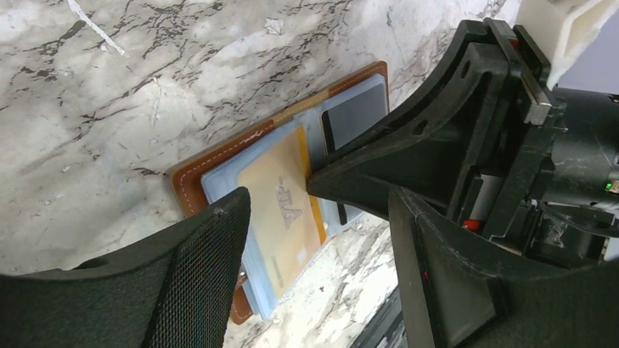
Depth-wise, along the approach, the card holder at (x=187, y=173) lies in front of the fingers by 1.4 centimeters.
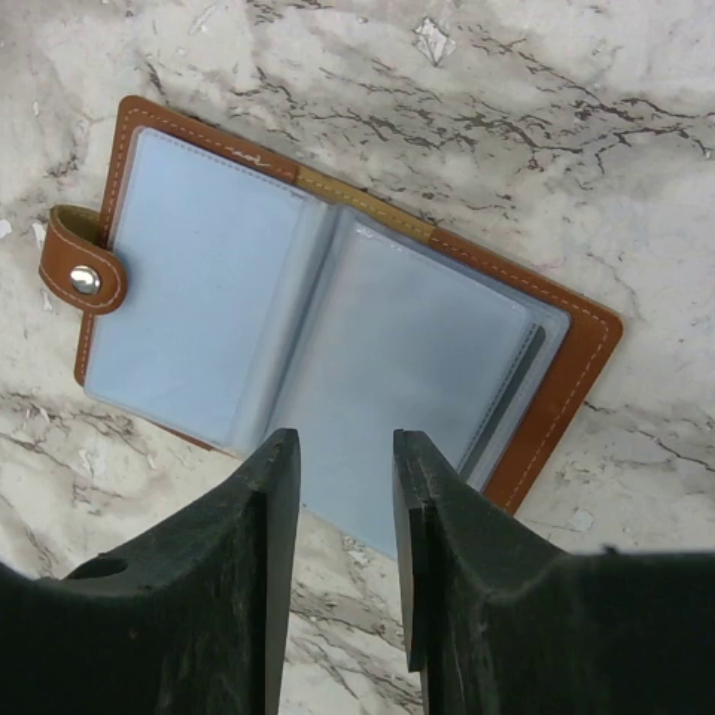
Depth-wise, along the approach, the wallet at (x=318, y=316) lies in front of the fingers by 5.0 centimeters.
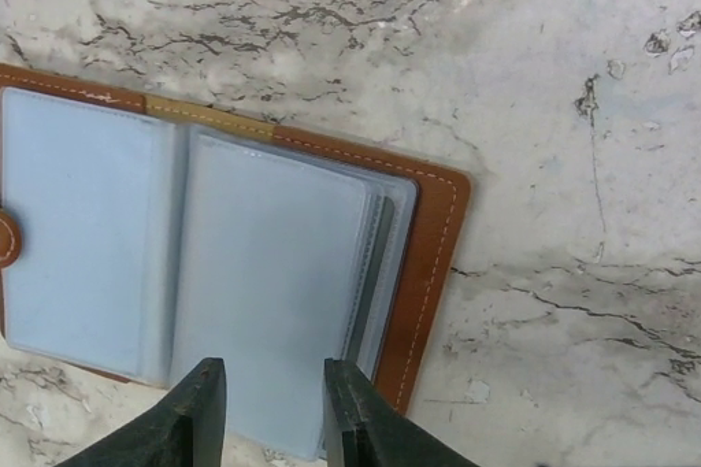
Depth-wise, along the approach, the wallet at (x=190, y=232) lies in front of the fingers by 5.0 centimeters.
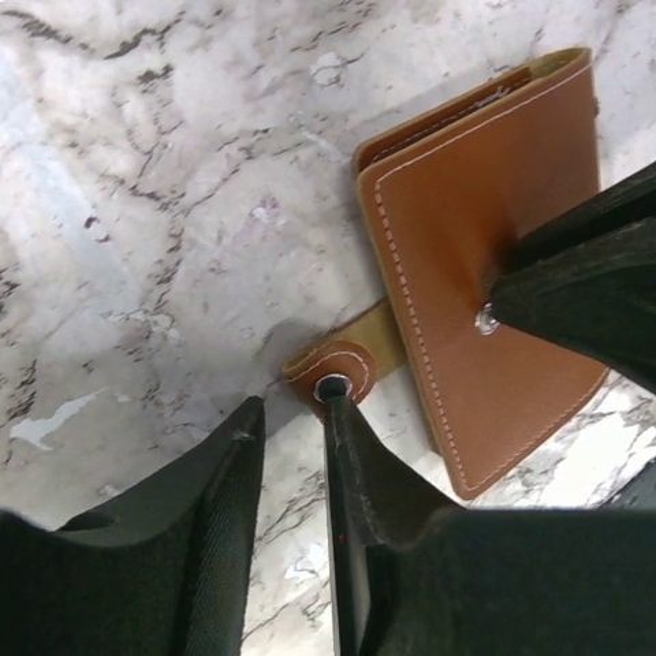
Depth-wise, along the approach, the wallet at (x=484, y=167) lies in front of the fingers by 4.1 centimeters.
